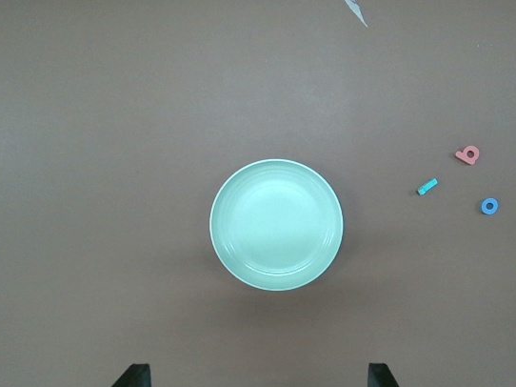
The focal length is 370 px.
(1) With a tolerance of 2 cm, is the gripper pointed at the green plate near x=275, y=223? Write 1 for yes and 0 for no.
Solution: 0
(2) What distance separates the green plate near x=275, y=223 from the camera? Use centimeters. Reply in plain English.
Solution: 56 cm, roughly.
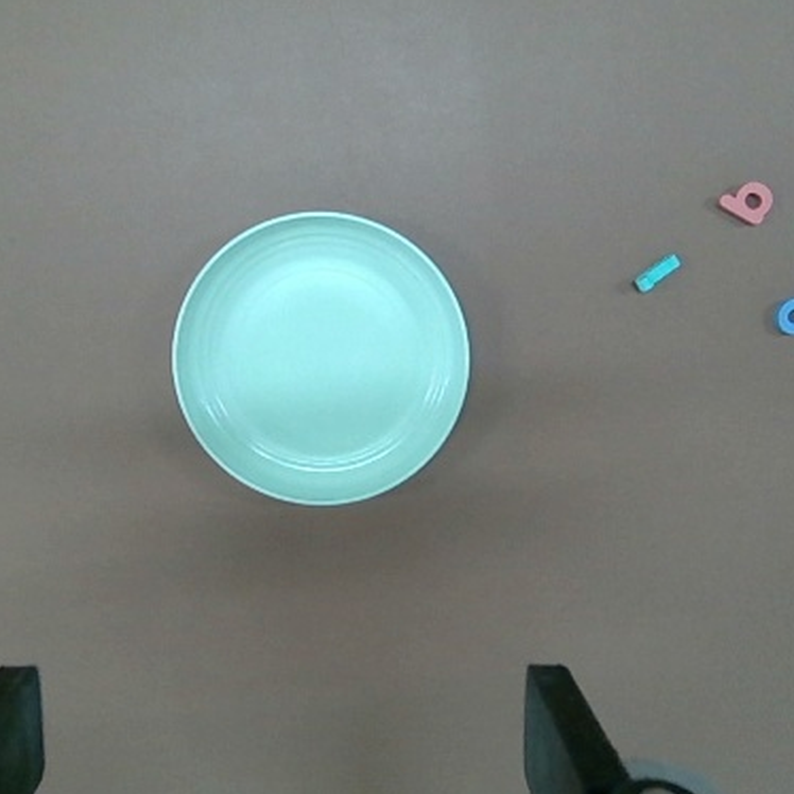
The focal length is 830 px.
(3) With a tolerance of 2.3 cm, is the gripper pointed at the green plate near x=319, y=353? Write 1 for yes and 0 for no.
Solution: 0
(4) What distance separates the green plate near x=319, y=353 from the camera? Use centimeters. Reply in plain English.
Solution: 56 cm, roughly.
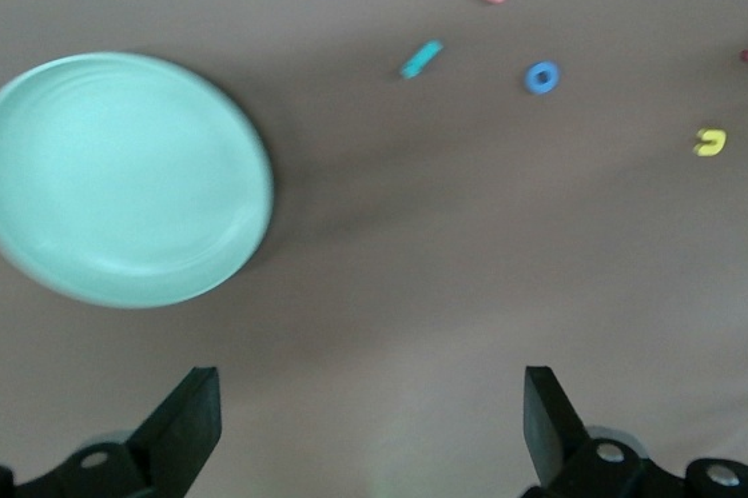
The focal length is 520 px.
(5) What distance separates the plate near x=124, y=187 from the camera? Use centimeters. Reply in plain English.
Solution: 39 cm, roughly.
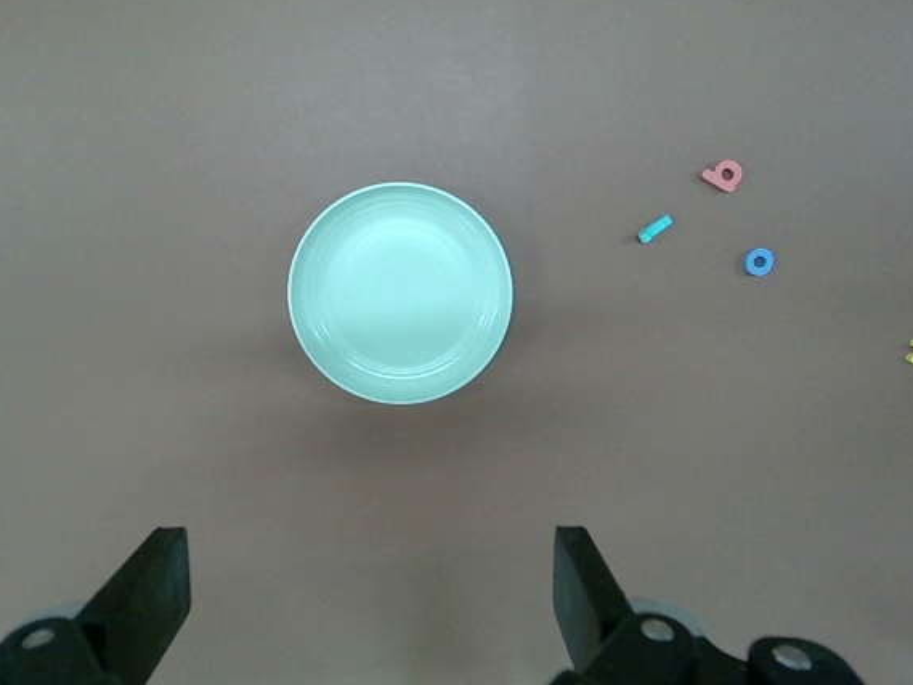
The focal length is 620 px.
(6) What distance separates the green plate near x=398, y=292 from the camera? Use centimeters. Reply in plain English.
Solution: 56 cm, roughly.
